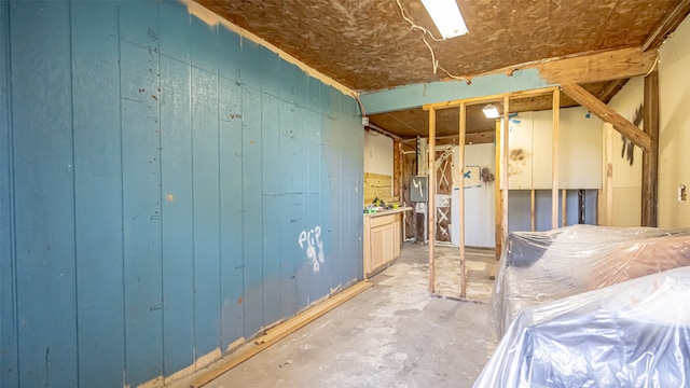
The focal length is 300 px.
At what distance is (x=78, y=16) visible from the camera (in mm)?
1378

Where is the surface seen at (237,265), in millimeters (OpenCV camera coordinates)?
(-777, 519, 2188)

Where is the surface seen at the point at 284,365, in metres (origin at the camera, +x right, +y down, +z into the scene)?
(-0.40, 1.14, 2.01)

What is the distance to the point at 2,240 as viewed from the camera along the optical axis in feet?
3.89

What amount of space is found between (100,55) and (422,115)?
13.2ft

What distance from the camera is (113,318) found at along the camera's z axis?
1517 mm

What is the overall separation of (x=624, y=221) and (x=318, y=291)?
3.29m

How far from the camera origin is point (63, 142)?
1345mm

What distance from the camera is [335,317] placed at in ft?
9.20

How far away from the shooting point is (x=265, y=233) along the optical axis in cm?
244

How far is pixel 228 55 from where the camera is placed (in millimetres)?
2111

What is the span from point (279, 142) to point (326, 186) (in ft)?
2.63

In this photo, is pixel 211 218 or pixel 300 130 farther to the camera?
pixel 300 130

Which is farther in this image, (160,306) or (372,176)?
(372,176)

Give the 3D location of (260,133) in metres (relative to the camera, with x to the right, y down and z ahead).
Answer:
(-0.67, -0.48, 2.38)

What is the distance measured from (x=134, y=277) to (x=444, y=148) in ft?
19.8

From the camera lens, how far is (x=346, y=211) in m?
3.56

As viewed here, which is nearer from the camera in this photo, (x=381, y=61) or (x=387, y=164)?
(x=381, y=61)

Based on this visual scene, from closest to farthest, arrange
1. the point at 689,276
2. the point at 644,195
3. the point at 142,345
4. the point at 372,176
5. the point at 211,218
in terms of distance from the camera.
the point at 689,276, the point at 142,345, the point at 211,218, the point at 644,195, the point at 372,176

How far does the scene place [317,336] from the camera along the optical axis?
2420 millimetres

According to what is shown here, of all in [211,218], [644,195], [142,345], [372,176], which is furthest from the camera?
[372,176]

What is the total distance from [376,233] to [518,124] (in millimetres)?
2493

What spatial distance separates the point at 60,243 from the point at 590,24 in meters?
3.47
